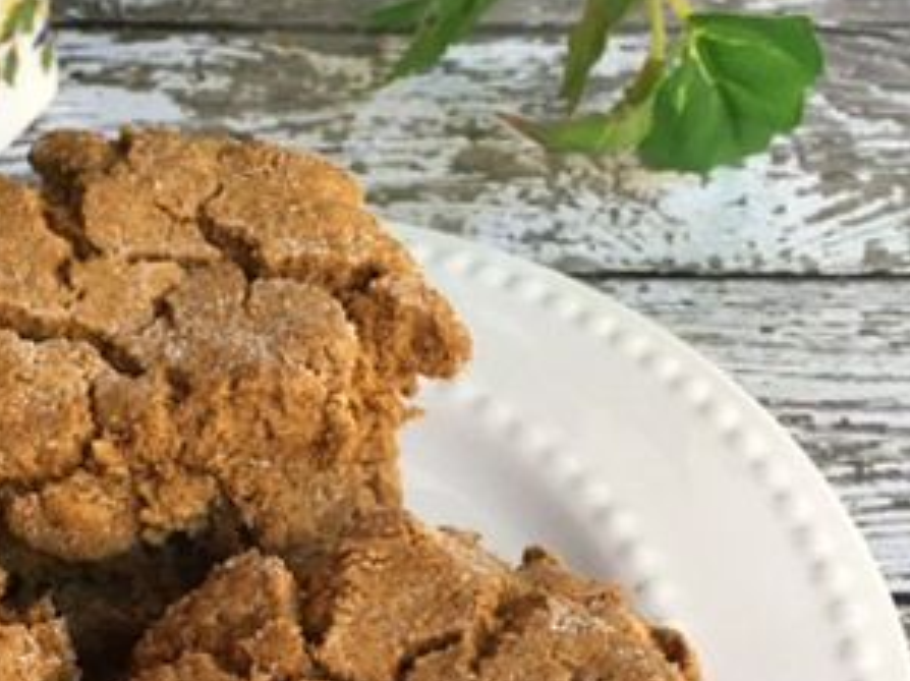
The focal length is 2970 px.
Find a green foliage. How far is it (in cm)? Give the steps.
Position in the image: (731, 90)
Edges: (648, 163), (810, 22)
Size in the image = sqrt((810 - 648)^2 + (163 - 22)^2) = 215 px
True size ≈ 3.5 cm
Depth = focal length * true size / size in the image = 2970 * 3.5 / 215 = 48.3 cm
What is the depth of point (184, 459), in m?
0.40
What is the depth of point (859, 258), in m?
0.51
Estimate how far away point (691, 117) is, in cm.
48.7
